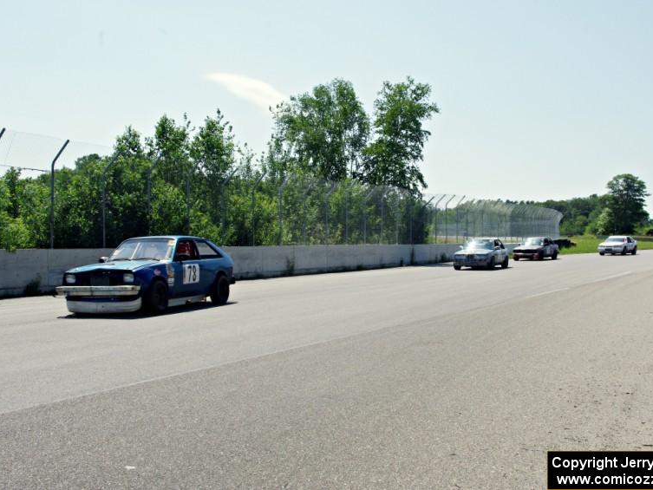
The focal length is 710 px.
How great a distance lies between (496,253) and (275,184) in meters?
11.0

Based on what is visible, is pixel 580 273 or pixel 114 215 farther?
pixel 580 273

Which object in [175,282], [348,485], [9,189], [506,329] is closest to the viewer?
[348,485]

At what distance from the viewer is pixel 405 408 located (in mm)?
5794

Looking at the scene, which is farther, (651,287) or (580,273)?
(580,273)

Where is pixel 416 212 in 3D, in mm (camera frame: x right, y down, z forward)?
(5021, -1787, 39667)

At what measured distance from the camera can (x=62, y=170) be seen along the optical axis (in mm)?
19394

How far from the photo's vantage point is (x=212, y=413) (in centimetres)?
561

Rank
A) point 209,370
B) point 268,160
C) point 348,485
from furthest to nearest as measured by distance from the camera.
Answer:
point 268,160, point 209,370, point 348,485

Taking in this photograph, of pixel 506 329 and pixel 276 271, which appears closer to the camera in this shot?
pixel 506 329

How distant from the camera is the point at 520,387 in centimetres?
668

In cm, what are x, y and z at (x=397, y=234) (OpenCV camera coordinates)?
(378, -55, 3788)

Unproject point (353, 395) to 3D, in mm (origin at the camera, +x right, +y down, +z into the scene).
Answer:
(237, 1319, 6278)

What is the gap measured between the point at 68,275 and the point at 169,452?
8.90 m

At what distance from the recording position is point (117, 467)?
4288 millimetres

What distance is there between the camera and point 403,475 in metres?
4.15

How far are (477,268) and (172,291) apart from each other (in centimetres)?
2193

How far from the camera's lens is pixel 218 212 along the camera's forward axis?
25258 mm

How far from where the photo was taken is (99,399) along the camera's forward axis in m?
6.11

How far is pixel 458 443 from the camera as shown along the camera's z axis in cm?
479

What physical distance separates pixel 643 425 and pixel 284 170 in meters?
60.5

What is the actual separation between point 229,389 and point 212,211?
1897 centimetres

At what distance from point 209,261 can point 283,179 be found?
45.7 ft
